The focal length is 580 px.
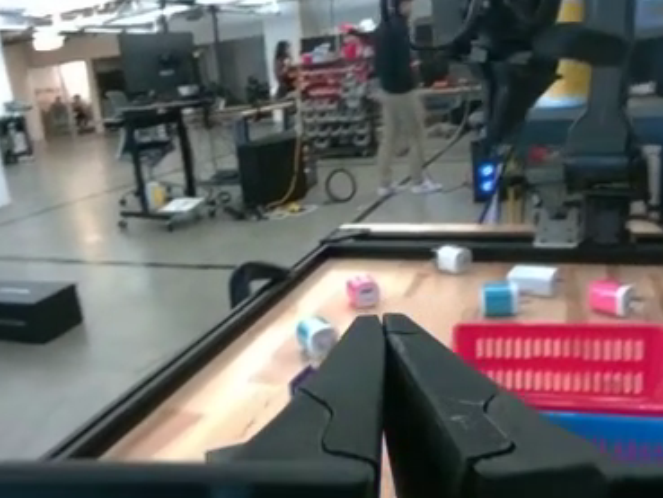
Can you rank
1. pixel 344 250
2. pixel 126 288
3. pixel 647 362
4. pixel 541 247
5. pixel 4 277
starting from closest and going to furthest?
pixel 647 362 → pixel 541 247 → pixel 344 250 → pixel 126 288 → pixel 4 277

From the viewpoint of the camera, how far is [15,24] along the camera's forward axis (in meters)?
5.137

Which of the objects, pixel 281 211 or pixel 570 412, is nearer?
pixel 570 412

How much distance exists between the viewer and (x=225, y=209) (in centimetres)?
450.6

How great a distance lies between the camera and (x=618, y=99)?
0.646 m

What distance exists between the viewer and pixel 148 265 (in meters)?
3.586

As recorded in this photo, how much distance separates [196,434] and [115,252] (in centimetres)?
369.1

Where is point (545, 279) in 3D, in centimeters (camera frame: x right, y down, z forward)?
(23.1, 3.3, 63.0)

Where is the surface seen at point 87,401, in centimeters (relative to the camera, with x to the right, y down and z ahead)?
(-90.2, 56.3, 214.4)

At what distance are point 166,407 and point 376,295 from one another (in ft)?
0.871

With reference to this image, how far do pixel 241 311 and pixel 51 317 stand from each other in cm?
242.8

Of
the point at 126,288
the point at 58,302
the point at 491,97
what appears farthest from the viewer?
the point at 126,288

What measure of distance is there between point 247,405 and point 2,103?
19.358ft

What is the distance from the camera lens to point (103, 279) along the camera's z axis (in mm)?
3408

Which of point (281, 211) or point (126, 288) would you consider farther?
point (281, 211)

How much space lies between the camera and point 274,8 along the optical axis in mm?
5041

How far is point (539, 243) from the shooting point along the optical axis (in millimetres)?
745

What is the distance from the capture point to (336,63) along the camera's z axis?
196.03 inches

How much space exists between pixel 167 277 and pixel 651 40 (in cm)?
277.8

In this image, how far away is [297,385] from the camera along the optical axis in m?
0.490

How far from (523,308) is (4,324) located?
9.091ft

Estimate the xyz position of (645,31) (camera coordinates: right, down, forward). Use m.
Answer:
(0.576, -0.399, 1.052)

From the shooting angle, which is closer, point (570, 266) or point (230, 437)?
point (230, 437)
